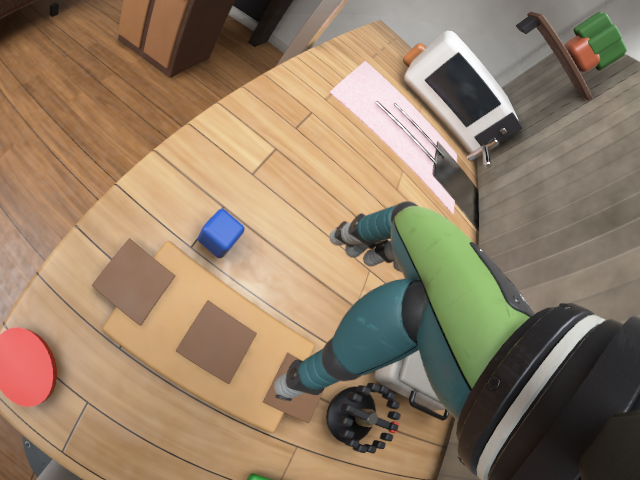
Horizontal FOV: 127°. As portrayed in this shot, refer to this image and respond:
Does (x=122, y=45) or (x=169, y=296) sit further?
(x=122, y=45)

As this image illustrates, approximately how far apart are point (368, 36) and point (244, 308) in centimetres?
134.8

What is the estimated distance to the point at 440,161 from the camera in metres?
0.96

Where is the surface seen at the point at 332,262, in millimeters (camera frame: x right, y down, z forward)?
(23, 42, 531)

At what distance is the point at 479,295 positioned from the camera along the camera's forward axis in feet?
0.25

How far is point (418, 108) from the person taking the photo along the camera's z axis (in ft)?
3.48

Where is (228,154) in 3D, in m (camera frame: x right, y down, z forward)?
(-0.165, -0.154, 0.487)

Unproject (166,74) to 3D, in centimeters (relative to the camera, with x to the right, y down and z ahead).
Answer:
(-99.9, -107.7, 147.5)

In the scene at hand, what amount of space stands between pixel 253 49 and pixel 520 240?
240.0cm

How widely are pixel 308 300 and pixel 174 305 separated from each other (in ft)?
0.72

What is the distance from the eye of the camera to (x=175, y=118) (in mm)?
1441

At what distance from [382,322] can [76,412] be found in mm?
399

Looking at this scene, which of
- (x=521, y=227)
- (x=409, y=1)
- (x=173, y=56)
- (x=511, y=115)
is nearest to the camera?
(x=521, y=227)

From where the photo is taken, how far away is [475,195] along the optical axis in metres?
1.05

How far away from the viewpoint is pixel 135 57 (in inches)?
54.82

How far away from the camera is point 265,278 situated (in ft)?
1.47

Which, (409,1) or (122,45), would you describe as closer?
(122,45)

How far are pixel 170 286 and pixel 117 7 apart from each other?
269.4cm

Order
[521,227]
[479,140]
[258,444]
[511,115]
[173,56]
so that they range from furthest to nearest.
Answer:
[173,56] > [479,140] > [511,115] > [521,227] > [258,444]

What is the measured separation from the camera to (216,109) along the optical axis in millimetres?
505

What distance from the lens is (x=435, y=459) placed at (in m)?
0.49

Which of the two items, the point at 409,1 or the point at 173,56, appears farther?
the point at 409,1

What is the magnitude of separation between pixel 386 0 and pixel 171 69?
1619 millimetres
